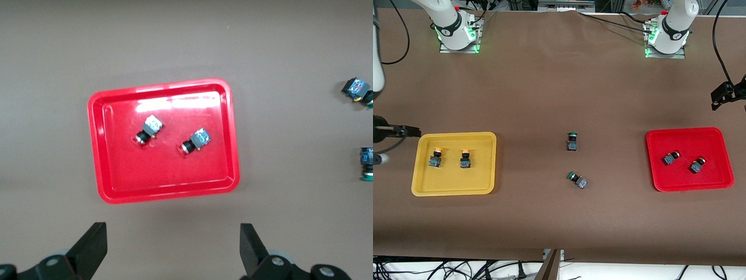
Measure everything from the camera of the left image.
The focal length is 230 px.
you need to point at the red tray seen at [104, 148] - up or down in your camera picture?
up
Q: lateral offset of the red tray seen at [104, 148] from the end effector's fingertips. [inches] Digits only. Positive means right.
-7.6
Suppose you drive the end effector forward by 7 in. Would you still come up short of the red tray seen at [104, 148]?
Yes.
